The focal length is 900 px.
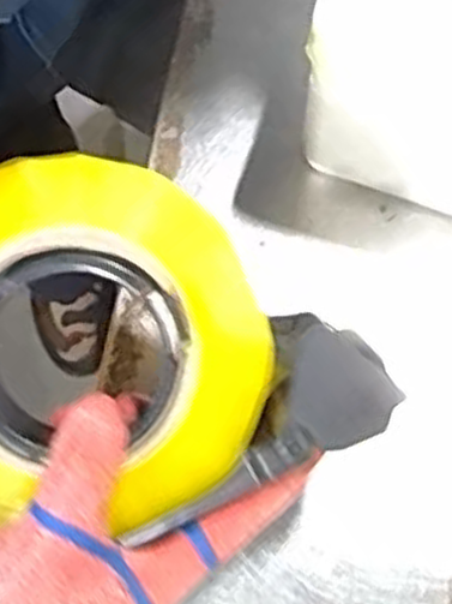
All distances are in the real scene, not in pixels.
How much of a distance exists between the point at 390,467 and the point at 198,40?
249 mm

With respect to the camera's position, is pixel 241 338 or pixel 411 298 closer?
pixel 241 338

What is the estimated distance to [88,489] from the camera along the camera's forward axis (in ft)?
0.958

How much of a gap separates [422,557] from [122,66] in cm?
36.7

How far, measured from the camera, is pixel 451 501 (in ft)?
1.411

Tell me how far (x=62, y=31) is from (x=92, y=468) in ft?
0.935

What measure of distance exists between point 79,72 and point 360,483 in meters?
0.333

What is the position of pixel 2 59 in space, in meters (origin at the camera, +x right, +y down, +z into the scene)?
(-0.116, -0.126, 0.469)

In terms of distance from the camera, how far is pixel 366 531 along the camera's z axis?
42.8cm

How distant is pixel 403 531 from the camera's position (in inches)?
16.85

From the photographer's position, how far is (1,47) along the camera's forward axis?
462mm

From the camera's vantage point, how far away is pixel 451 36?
1.190ft

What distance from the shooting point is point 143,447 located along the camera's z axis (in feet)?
1.024

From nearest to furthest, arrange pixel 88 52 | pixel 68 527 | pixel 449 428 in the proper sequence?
pixel 68 527, pixel 449 428, pixel 88 52

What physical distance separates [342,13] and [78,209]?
0.434 feet

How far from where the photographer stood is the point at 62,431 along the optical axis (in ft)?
0.989

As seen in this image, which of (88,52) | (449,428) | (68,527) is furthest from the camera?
(88,52)

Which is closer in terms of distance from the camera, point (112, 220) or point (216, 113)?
point (112, 220)

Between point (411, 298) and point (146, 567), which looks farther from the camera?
point (411, 298)

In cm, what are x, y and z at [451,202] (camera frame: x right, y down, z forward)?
(11.3, -5.0, 44.0)

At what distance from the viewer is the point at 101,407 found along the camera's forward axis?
0.309m

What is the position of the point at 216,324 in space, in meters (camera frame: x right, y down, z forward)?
(-0.003, 0.008, 0.311)

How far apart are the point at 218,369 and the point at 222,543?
0.209ft
